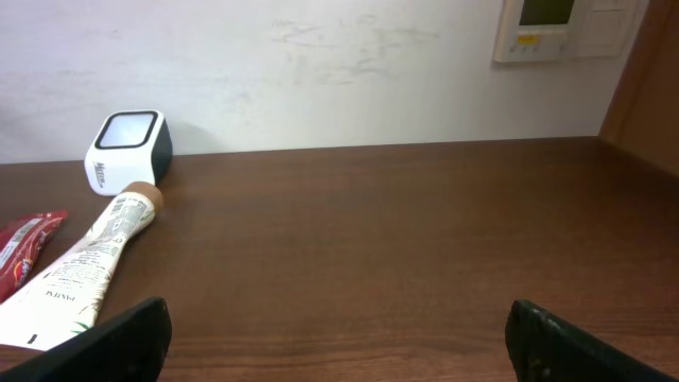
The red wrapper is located 17.2 inches from the end effector's fingertips.
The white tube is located 12.1 inches from the end effector's fingertips.
